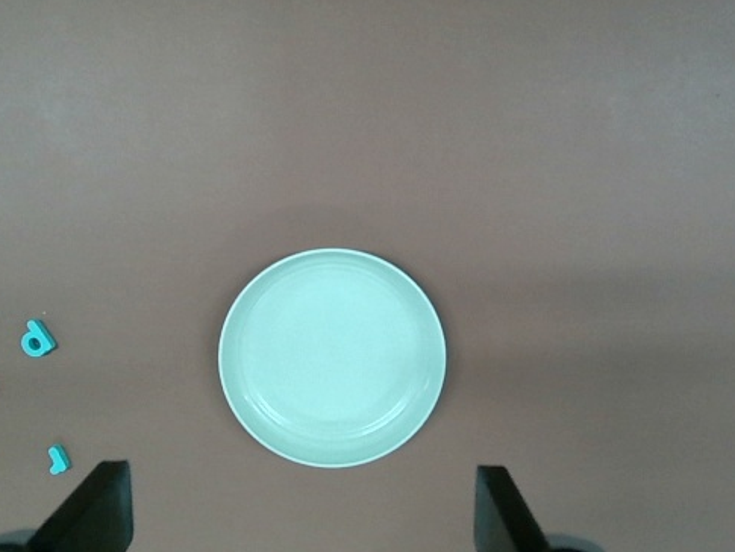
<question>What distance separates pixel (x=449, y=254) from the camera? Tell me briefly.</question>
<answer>525 millimeters, roughly.</answer>
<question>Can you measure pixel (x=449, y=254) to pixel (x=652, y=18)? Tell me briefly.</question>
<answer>Approximately 262 millimeters.</answer>
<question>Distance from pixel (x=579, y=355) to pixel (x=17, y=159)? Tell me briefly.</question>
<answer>The distance is about 534 millimeters.</answer>
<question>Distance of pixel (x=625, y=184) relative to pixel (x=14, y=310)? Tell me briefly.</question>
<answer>~561 millimeters</answer>
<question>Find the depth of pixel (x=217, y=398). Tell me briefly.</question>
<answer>Maybe 543 millimeters.</answer>
